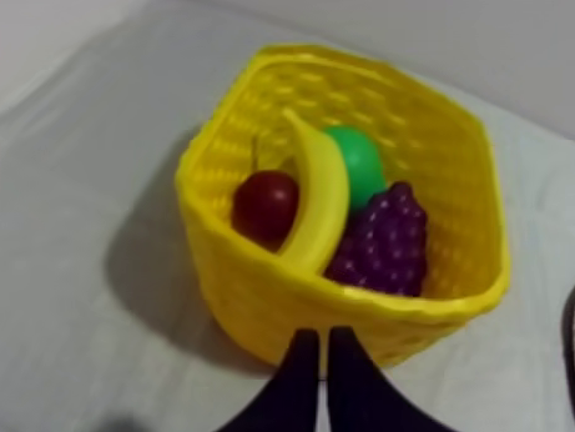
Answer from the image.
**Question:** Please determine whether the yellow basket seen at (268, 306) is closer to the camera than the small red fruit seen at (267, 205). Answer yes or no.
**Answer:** Yes

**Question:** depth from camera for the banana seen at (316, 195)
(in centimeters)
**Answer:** 31.1 centimeters.

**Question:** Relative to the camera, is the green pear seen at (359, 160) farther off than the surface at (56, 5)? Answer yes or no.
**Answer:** No

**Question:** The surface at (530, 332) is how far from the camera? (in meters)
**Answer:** Maybe 0.334 meters.

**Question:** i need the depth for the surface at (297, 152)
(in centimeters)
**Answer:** 34.6 centimeters.

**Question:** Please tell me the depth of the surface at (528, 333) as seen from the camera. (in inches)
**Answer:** Approximately 13.1 inches.

